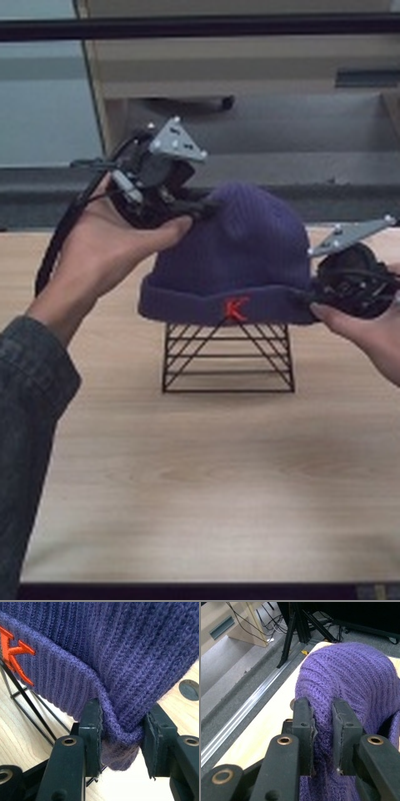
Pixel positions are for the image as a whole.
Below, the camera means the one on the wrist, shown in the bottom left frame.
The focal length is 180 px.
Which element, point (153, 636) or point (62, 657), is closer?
point (153, 636)

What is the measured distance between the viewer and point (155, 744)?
0.224 ft

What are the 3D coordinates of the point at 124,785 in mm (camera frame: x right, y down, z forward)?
(36, 119, 253)

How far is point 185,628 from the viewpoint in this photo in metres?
0.057

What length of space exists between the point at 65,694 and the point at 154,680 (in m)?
0.060

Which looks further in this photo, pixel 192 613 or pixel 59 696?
pixel 59 696

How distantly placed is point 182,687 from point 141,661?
311 mm

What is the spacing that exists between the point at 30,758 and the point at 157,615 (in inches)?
10.25

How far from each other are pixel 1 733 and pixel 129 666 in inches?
10.56

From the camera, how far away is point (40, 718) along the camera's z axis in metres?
0.285

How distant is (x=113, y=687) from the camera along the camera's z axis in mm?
78

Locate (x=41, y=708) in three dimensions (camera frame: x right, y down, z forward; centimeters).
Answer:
(-9.5, 1.2, 29.9)

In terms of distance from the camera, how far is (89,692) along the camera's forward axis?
0.093m

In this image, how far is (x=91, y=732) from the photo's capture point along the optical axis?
0.219 ft

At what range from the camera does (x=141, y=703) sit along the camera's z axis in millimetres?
74

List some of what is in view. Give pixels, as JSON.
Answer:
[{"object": "folded cuff", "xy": [116, 643]}]

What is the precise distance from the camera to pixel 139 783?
0.256 m

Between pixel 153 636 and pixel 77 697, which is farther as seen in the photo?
pixel 77 697
